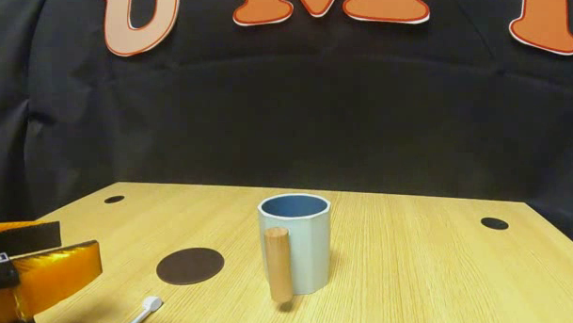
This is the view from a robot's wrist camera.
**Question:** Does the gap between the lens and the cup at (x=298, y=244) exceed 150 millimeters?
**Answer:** Yep.

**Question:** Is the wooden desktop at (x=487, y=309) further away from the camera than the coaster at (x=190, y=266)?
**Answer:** Nope.

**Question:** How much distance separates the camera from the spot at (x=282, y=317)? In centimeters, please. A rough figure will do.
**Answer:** 26 centimeters.

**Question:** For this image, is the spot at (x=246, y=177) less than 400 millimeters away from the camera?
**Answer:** Nope.

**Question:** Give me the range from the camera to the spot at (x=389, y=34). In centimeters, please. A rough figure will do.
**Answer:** 52 centimeters.

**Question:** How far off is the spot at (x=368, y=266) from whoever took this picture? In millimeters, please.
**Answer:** 337 millimeters.

